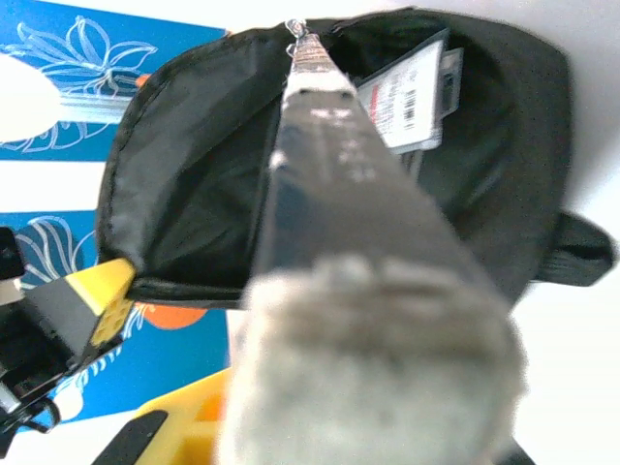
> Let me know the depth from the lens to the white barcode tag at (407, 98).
I'd say 322 mm.
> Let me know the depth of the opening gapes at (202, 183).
I'd say 296 mm.
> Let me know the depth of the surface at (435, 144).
I'd say 294 mm.
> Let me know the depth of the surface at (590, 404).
I'd say 253 mm.
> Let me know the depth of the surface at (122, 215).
I'd say 282 mm.
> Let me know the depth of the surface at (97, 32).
I'd say 675 mm.
